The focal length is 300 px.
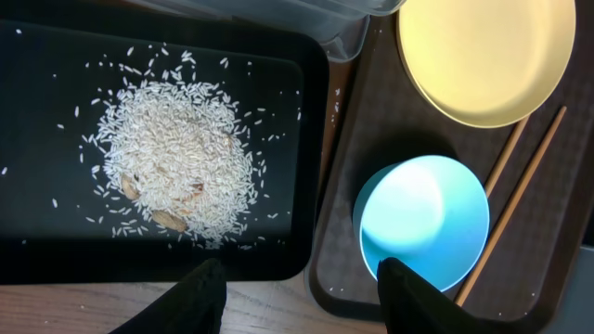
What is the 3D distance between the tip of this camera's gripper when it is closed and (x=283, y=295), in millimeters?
204

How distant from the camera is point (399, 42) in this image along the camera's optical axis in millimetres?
264

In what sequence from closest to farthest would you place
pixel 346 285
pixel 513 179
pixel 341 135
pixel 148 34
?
pixel 148 34 → pixel 341 135 → pixel 346 285 → pixel 513 179

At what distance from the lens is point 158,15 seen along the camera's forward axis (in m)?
0.20

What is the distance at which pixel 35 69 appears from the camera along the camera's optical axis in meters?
0.22

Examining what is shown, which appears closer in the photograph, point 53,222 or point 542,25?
point 53,222

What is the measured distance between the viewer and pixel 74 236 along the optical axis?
23.5 cm

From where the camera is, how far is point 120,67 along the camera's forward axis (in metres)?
0.23

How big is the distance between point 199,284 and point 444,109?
0.28 m

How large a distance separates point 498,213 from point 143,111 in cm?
35.5

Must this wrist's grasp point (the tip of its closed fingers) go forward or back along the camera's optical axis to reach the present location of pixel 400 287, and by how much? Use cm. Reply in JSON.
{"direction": "back", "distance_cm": 1.9}

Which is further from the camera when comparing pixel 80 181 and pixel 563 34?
pixel 563 34

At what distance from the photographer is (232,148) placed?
252 mm

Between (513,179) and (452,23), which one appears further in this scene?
(513,179)

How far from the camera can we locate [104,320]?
0.823 ft

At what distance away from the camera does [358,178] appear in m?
0.28

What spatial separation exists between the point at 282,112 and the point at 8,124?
0.20m

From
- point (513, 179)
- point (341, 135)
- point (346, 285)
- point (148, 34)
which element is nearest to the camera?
point (148, 34)

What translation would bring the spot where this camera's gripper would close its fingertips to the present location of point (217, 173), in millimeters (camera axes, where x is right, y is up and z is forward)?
(-67, 29, 155)

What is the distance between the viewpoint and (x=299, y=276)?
0.28 metres

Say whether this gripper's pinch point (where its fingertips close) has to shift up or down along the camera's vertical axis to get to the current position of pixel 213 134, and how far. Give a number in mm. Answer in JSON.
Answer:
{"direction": "up", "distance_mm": 60}

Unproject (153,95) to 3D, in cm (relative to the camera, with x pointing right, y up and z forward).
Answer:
(-11.4, 5.7, 23.5)

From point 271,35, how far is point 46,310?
281 mm

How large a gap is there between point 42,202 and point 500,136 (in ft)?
1.36

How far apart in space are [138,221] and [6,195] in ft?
0.31

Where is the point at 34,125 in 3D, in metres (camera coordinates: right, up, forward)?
(-0.197, 0.031, 0.221)

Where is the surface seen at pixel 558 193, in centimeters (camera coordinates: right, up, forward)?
(28.7, -2.8, 33.0)
